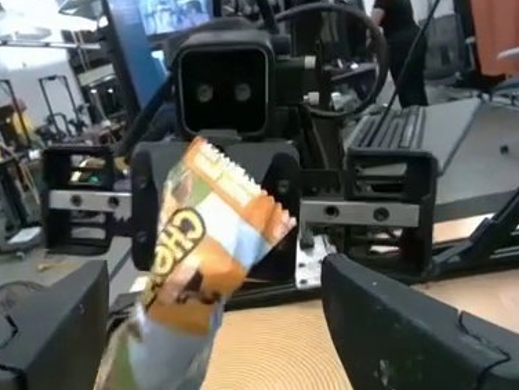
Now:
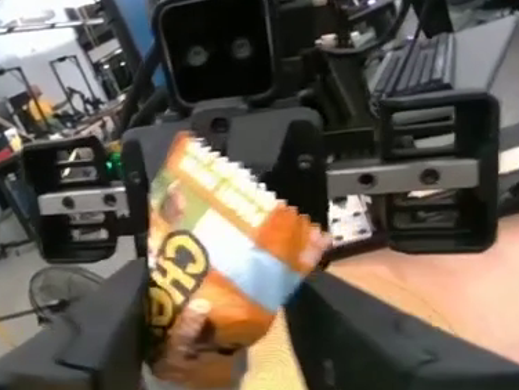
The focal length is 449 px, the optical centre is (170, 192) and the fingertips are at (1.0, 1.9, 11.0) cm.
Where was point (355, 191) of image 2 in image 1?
[321, 224]
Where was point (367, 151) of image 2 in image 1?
[334, 190]
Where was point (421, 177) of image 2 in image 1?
[375, 214]
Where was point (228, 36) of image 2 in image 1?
[232, 81]
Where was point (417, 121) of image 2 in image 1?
[377, 176]
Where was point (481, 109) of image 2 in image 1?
[425, 166]
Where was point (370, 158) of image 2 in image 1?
[336, 196]
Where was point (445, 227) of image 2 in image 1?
[389, 259]
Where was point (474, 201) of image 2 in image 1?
[413, 239]
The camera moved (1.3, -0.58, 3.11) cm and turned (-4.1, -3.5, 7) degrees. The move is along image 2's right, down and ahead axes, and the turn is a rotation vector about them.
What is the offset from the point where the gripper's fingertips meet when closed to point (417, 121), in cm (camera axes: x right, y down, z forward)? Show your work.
Match in image 1: (377, 176)
Lens distortion: small
Without the rotation = (377, 176) rotated by (4.1, 3.5, -7) degrees = (407, 115)
Shift in x = 407 − 417 = -10 px
Pixels from centre = 407 − 170 = 237 px
Depth = (focal length × move right − pixels from centre × move ahead) ÷ shift = (449 × 1.3 − 237 × 3.11) ÷ (-10) = (583.7 − 737.07) ÷ (-10) = -153.37 ÷ (-10) = 15.3 cm
Right of the camera = (x − centre x) × depth ÷ focal length = (417 − 170) × 15.3 ÷ 449 = 8.4 cm
Down from the camera = (y − centre y) × depth ÷ focal length = (121 − 192) × 15.3 ÷ 449 = -2.4 cm
Offset = (right, down, depth) − fingertips = (8.4, -2.4, 15.3) − (1.0, 1.9, 11.0) = (7.4, -4.3, 4.3) cm
Between the fingers? no
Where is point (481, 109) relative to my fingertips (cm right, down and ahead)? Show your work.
Match in image 1: (425, 166)
Lens distortion: small
Without the rotation = (425, 166) rotated by (4.1, 3.5, -7) degrees = (458, 98)
Shift in x = 458 − 481 = -23 px
Pixels from centre = 458 − 170 = 288 px
Depth = (focal length × move right − pixels from centre × move ahead) ÷ shift = (449 × 1.3 − 288 × 3.11) ÷ (-23) = (583.7 − 895.68) ÷ (-23) = -311.98 ÷ (-23) = 13.6 cm
Right of the camera = (x − centre x) × depth ÷ focal length = (481 − 170) × 13.6 ÷ 449 = 9.4 cm
Down from the camera = (y − centre y) × depth ÷ focal length = (109 − 192) × 13.6 ÷ 449 = -2.5 cm
Offset = (right, down, depth) − fingertips = (9.4, -2.5, 13.6) − (1.0, 1.9, 11.0) = (8.4, -4.4, 2.6) cm
Between the fingers? no
